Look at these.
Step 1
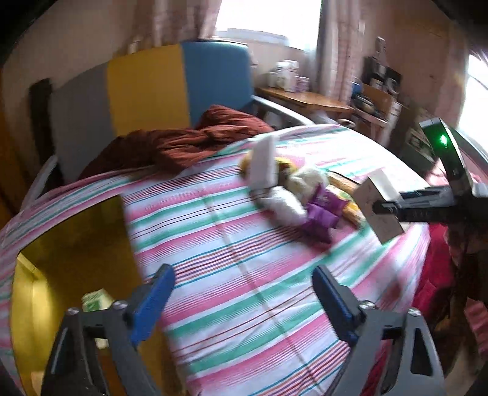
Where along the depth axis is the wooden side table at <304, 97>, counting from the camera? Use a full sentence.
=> The camera is separated from the wooden side table at <304, 97> by 0.984 m.
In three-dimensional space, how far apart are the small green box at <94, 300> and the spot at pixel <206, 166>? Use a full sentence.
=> Measured in 3D, the distance from the small green box at <94, 300> to the spot at pixel <206, 166> is 0.325 m.
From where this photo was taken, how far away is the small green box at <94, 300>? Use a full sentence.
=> Along the camera's viewing axis, the small green box at <94, 300> is 0.146 m out.
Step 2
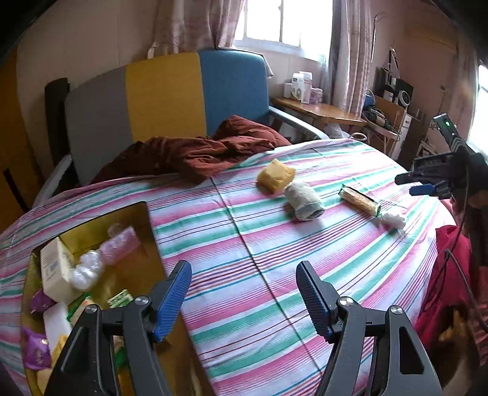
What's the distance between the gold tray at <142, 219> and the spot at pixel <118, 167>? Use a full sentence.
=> The real-world distance between the gold tray at <142, 219> and the spot at pixel <118, 167> is approximately 0.373 m.
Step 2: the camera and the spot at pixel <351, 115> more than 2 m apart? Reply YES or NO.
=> NO
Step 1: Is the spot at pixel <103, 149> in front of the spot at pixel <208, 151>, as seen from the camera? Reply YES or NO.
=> NO
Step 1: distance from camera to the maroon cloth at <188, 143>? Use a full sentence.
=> Along the camera's viewing axis, the maroon cloth at <188, 143> is 0.384 m out.
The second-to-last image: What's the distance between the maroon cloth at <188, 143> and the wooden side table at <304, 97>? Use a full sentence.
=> The vector from the maroon cloth at <188, 143> to the wooden side table at <304, 97> has a length of 0.982 m.
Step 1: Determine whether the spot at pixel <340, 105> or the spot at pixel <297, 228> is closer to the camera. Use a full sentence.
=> Of the spot at pixel <340, 105> and the spot at pixel <297, 228>, the lower depth value goes to the spot at pixel <297, 228>.
